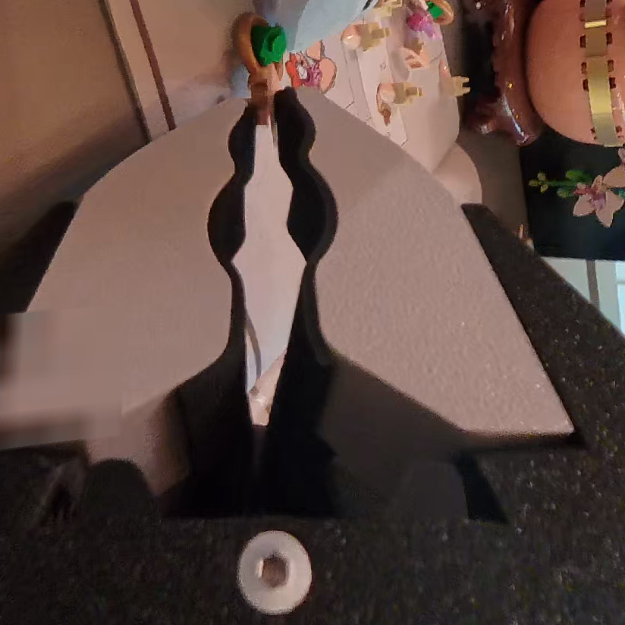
From the viewpoint of this photo, the point at x=389, y=422 is 2.8 inches away.
From the viewpoint of this photo, the point at x=203, y=78 is 5.1 inches away.
From the viewpoint of this photo, the point at x=613, y=153 is 13.6 inches away.
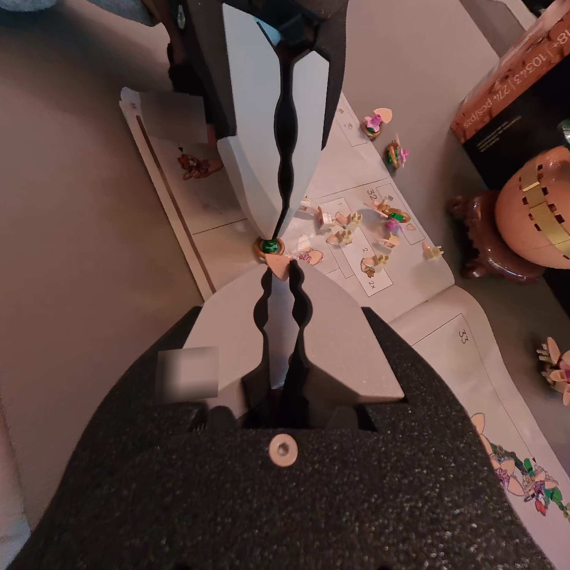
From the viewpoint of this photo, the point at x=45, y=381 is 4.1 inches away.
From the viewpoint of this photo, the point at x=142, y=177 is 5.6 inches away.
From the viewpoint of this photo, the point at x=45, y=352 is 4.2 inches away.
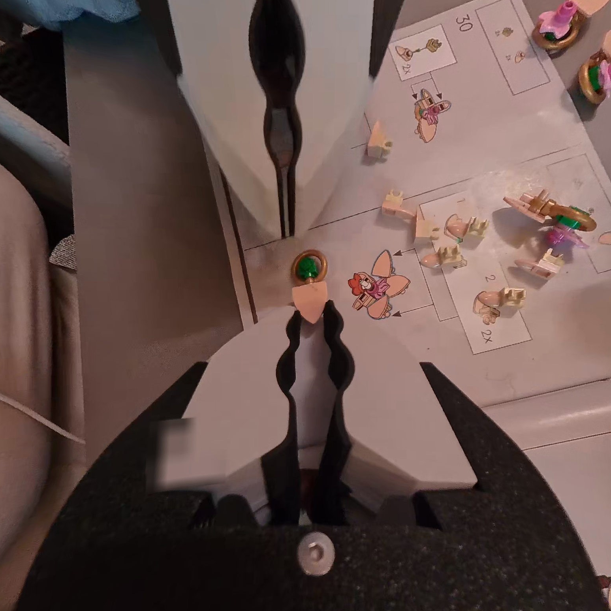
From the viewpoint of this photo, the point at x=149, y=367 is 6.4 inches away.
From the viewpoint of this photo, the point at x=325, y=358 is 5.7 inches away.
From the viewpoint of this photo, the point at x=54, y=77 is 10.2 inches away.
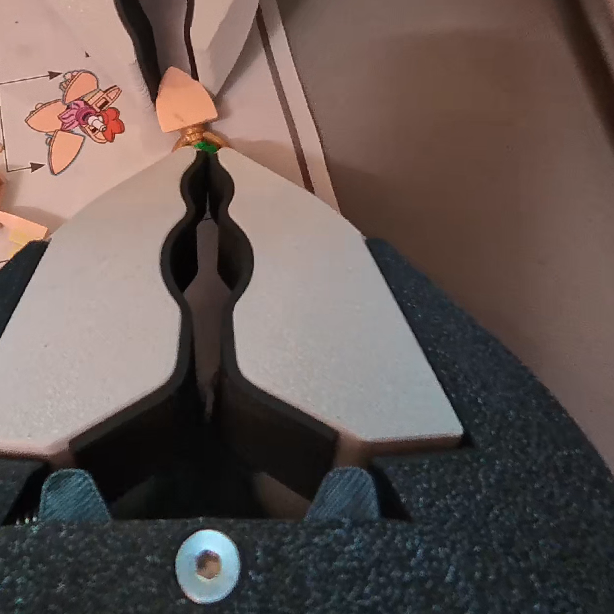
From the viewpoint of this photo, the point at x=312, y=324 is 3.3 inches away.
From the viewpoint of this photo, the point at x=113, y=414 is 2.7 inches away.
From the viewpoint of this photo, the point at x=184, y=395 is 2.9 inches away.
